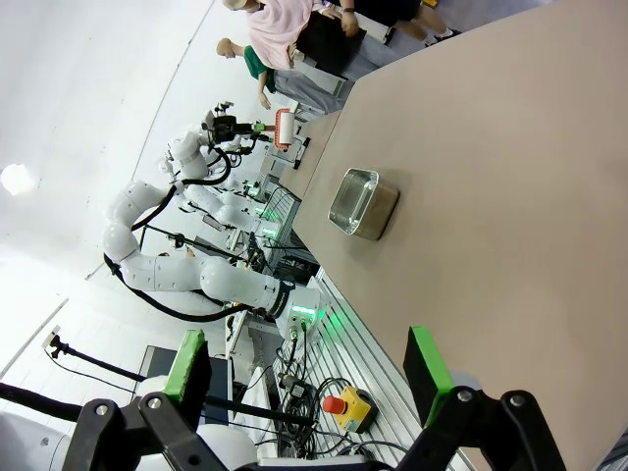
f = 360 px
Pixel (202, 66): less than 1.6 m from camera? (Y/N) N
which is nearer, pixel (448, 124) or pixel (294, 180) Pixel (448, 124)
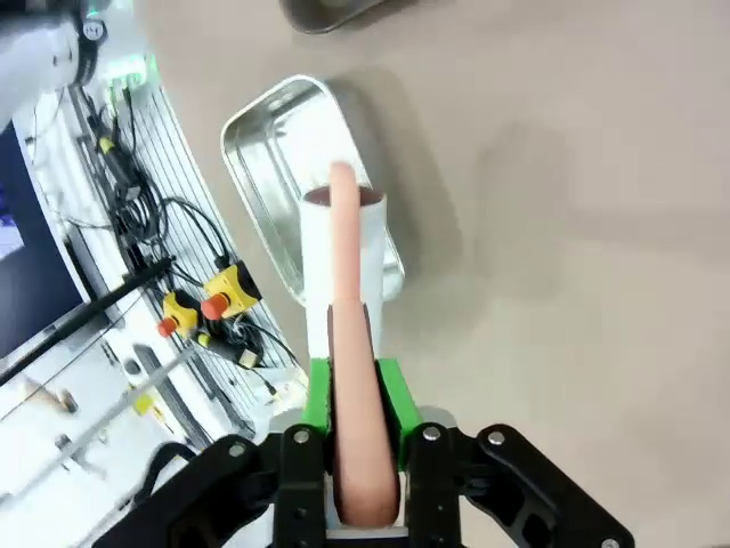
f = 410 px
Pixel (541, 333): less than 0.2 m from camera? (Y/N) N
which is nearer, pixel (235, 357) or pixel (706, 418) Pixel (706, 418)
